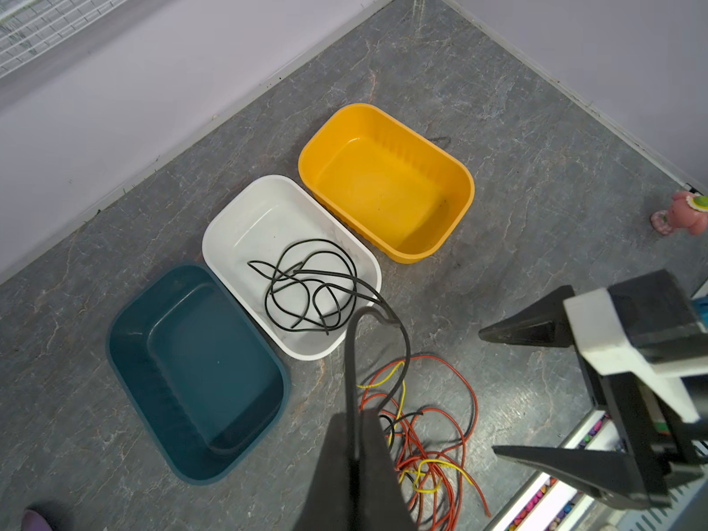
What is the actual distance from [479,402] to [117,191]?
67.3 centimetres

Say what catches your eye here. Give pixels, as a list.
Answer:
- black cable [349, 367]

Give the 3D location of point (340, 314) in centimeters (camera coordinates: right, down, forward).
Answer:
(-2.0, 6.6, 43.4)

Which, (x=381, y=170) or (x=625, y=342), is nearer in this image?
(x=625, y=342)

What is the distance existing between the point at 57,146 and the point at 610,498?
713 millimetres

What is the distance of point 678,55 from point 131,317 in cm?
84.5

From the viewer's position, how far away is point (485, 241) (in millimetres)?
467

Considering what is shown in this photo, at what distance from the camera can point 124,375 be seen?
1.237 feet

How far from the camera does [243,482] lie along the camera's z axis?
0.396 meters

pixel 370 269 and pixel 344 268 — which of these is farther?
pixel 344 268

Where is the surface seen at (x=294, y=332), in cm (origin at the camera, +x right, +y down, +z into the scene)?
(-8.6, 9.0, 43.2)

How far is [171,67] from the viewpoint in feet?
1.525

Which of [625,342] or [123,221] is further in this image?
[123,221]

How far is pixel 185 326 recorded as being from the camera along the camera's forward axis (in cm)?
44.8

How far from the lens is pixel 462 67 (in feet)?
1.837

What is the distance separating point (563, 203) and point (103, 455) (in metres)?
0.763

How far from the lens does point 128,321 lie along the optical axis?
1.337 ft

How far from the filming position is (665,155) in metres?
0.493
